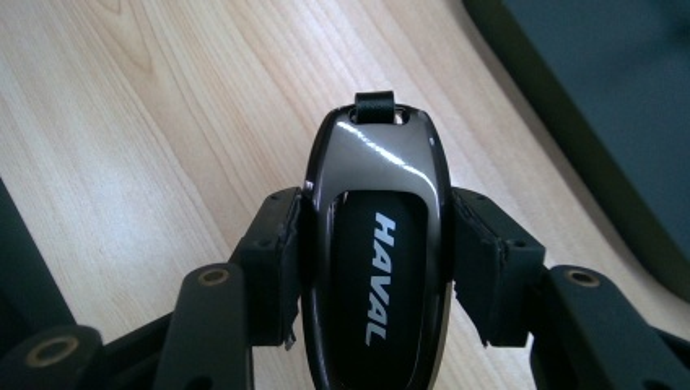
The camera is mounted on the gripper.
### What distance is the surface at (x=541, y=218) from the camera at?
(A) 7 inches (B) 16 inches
A

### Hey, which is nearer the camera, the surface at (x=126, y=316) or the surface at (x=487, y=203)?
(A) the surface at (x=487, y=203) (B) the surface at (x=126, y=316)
A

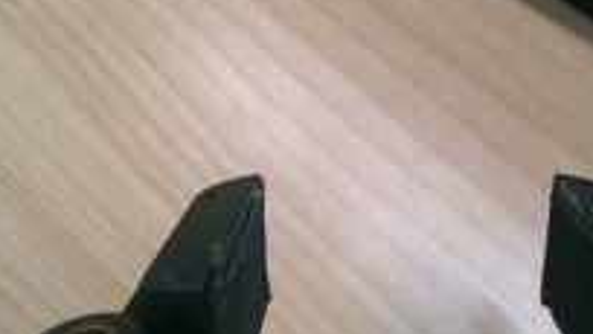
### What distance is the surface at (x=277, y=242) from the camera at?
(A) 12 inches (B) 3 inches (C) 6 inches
C

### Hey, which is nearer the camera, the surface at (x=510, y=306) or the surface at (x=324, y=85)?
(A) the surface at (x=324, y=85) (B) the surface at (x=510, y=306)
B

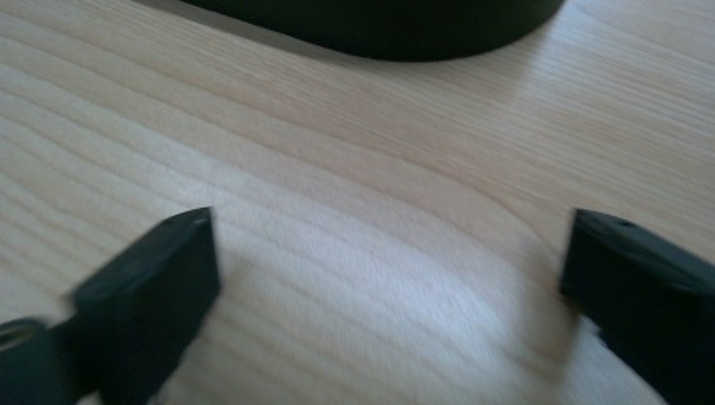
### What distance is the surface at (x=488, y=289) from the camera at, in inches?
4 inches

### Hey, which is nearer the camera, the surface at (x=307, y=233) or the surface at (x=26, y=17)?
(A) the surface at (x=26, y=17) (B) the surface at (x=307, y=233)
B

